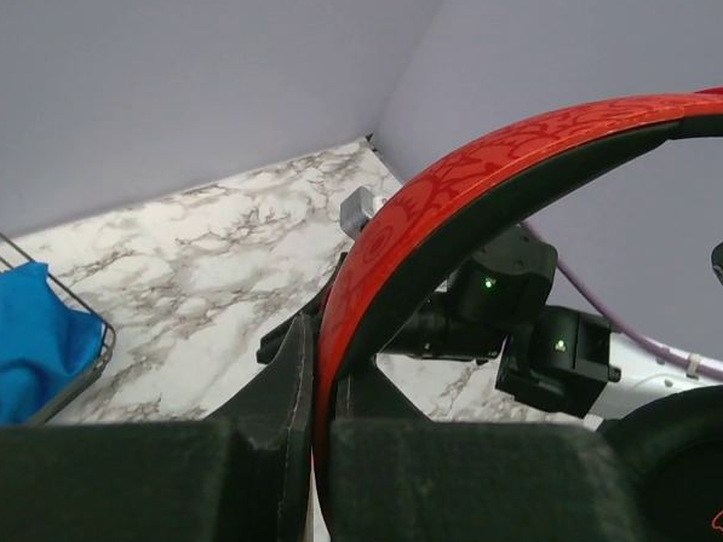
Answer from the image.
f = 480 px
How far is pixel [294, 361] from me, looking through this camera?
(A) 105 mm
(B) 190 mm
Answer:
(A) 105 mm
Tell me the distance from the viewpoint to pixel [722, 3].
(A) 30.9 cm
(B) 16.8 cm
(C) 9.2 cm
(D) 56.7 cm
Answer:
(D) 56.7 cm
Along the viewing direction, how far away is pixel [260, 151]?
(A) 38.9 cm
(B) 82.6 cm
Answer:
(B) 82.6 cm
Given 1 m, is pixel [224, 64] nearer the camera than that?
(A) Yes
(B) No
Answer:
(A) Yes
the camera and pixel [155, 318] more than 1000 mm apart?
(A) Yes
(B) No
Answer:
(B) No
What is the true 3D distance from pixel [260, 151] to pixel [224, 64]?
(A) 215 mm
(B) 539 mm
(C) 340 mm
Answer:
(A) 215 mm
